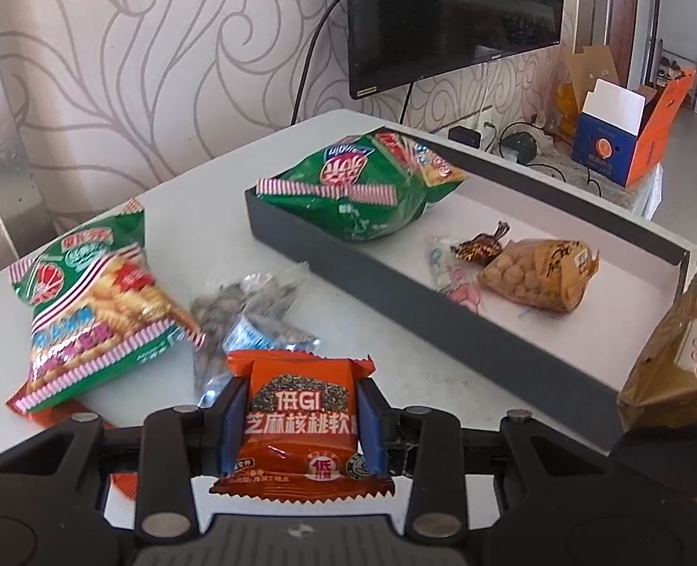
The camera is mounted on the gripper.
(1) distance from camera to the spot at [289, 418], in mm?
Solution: Looks like 139 mm.
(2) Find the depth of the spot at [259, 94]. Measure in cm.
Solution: It's roughly 61.3 cm from the lens.
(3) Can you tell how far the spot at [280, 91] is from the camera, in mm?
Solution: Roughly 639 mm.
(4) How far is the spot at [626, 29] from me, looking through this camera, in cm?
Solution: About 210.1 cm.
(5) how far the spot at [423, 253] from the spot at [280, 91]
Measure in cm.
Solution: The distance is about 42.9 cm.
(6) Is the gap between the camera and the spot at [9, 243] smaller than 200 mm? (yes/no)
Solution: no
